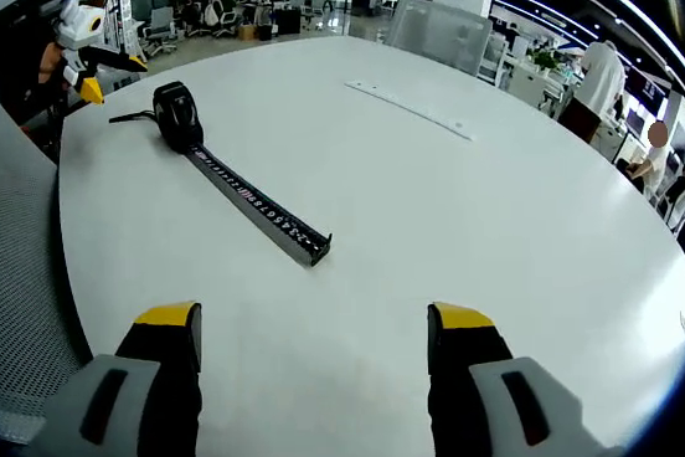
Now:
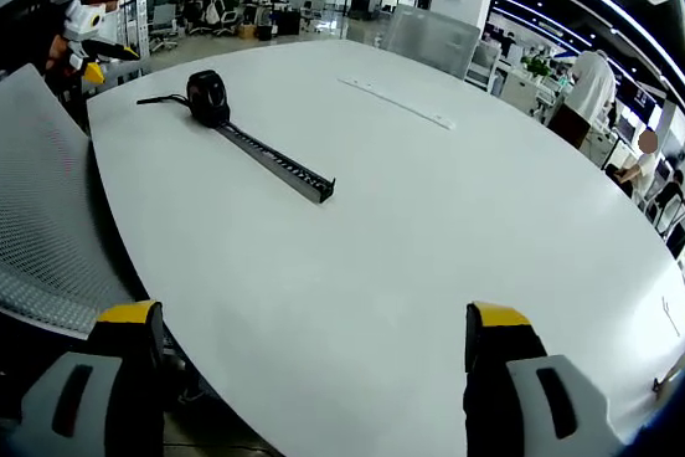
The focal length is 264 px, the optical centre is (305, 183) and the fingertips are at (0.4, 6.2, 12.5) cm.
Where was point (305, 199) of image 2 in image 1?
[292, 260]
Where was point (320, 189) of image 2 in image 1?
[311, 250]
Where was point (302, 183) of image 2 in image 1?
[287, 238]
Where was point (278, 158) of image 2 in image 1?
[258, 199]
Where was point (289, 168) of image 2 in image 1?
[271, 214]
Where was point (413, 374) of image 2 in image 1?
out of view
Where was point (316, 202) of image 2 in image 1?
[306, 265]
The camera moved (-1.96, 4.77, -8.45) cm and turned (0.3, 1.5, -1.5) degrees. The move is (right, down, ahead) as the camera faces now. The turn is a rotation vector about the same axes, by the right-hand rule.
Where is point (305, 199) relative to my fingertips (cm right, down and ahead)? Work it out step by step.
Same point in image 1: (292, 260)
Lens distortion: small
Corrected for the turn = (292, 260) rotated by (-0.3, -1.5, 1.5) degrees = (283, 261)
Shift in y = 261 − 199 = 62 px
Pixels from centre = 261 − 183 = 78 px
Depth = (focal length × move down − pixels from centre × move ahead) ÷ shift = (264 × 4.77 − 78 × (-8.45)) ÷ 62 = (1259.28 − (-659.1)) ÷ 62 = 1918.38 ÷ 62 = 30.9 cm
Right of the camera = (x − centre x) × depth ÷ focal length = (305 − 305) × 30.9 ÷ 264 = 0.0 cm
Down from the camera = (y − centre y) × depth ÷ focal length = (199 − 183) × 30.9 ÷ 264 = 1.9 cm
From the fingertips = (right, down, depth) − fingertips = (0.0, 1.9, 30.9) − (0.4, 6.2, 12.5) = (-0.4, -4.3, 18.4) cm
If I closed now, would that point be between the fingertips? no
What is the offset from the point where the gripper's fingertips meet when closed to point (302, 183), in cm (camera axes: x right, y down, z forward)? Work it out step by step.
Same point in image 1: (287, 238)
Lens distortion: small
Corrected for the turn = (287, 238) rotated by (-0.3, -1.5, 1.5) degrees = (279, 239)
Shift in y = 239 − 183 = 56 px
Pixels from centre = 239 − 183 = 56 px
Depth = (focal length × move down − pixels from centre × move ahead) ÷ shift = (264 × 4.77 − 56 × (-8.45)) ÷ 56 = (1259.28 − (-473.2)) ÷ 56 = 1732.48 ÷ 56 = 30.9 cm
Right of the camera = (x − centre x) × depth ÷ focal length = (302 − 305) × 30.9 ÷ 264 = -0.4 cm
Down from the camera = (y − centre y) × depth ÷ focal length = (183 − 183) × 30.9 ÷ 264 = 0.0 cm
From the fingertips = (right, down, depth) − fingertips = (-0.4, 0.0, 30.9) − (0.4, 6.2, 12.5) = (-0.8, -6.2, 18.4) cm
If I closed now, would that point be between the fingertips? no
